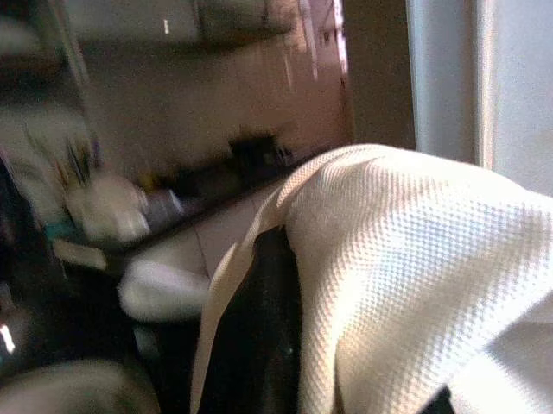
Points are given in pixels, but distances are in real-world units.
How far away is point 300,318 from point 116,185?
974 millimetres

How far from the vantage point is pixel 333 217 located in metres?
0.068

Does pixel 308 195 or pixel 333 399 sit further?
pixel 308 195

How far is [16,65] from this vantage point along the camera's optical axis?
0.974m

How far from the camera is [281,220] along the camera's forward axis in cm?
10.0

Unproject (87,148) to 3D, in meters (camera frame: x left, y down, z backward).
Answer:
(0.613, -0.186, -1.117)

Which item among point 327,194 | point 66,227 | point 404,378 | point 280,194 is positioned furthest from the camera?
point 66,227

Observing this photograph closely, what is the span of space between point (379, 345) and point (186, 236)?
85.3cm

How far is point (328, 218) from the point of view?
2.72 inches

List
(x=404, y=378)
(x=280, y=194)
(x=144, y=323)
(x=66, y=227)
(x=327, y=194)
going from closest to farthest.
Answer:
(x=404, y=378), (x=327, y=194), (x=280, y=194), (x=144, y=323), (x=66, y=227)

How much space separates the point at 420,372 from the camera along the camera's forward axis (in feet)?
0.178

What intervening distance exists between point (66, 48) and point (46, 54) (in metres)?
0.063

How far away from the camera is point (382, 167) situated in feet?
0.235

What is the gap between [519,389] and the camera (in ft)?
0.260

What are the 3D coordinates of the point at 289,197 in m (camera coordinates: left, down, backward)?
(-0.003, -0.003, -0.101)

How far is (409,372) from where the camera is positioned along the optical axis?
2.14 inches

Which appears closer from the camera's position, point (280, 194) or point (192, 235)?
point (280, 194)

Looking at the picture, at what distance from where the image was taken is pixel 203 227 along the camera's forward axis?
90.0cm

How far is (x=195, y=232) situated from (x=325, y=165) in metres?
0.828

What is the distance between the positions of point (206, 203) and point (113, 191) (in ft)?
0.816

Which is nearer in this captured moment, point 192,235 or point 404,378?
point 404,378

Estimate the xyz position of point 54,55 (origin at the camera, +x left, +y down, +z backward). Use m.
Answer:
(0.672, -0.453, -1.040)
